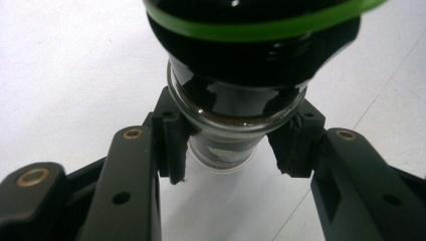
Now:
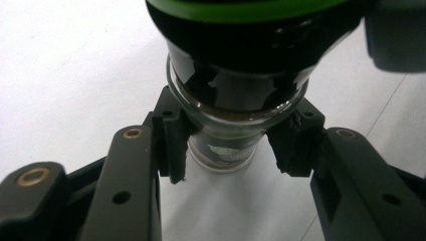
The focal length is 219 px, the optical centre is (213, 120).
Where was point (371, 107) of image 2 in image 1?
[343, 126]
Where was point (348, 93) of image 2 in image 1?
[325, 113]
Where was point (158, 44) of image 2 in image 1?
[159, 56]
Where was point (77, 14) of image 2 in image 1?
[82, 21]
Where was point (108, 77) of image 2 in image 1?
[112, 87]
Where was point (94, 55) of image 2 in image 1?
[99, 64]
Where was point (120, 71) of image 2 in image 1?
[123, 81]
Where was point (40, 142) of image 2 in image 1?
[50, 145]
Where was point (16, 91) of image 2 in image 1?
[26, 96]
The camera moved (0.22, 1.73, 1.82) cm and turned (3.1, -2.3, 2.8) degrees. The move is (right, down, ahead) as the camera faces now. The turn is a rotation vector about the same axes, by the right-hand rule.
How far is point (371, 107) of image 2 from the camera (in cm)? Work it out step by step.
In image 1: (343, 126)
Lens distortion: small
Without the rotation = (343, 126) rotated by (-3.1, 2.3, -2.8) degrees = (356, 131)
Parallax in y = 131 - 107 = 24 px
Pixels from centre = 131 - 120 = 11 px
Depth = (focal length * move down - pixels from centre * move ahead) / parallax = (219 * 1.73 - 11 * 1.82) / 24 = (378.87 - 20.02) / 24 = 358.85 / 24 = 15.0 cm
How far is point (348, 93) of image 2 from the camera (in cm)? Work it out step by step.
In image 1: (325, 113)
Lens distortion: small
Without the rotation = (325, 113) rotated by (-3.1, 2.3, -2.8) degrees = (336, 119)
Parallax in y = 119 - 93 = 26 px
Pixels from centre = 119 - 120 = -1 px
Depth = (focal length * move down - pixels from centre * move ahead) / parallax = (219 * 1.73 - (-1) * 1.82) / 26 = (378.87 - (-1.82)) / 26 = 380.69 / 26 = 14.6 cm
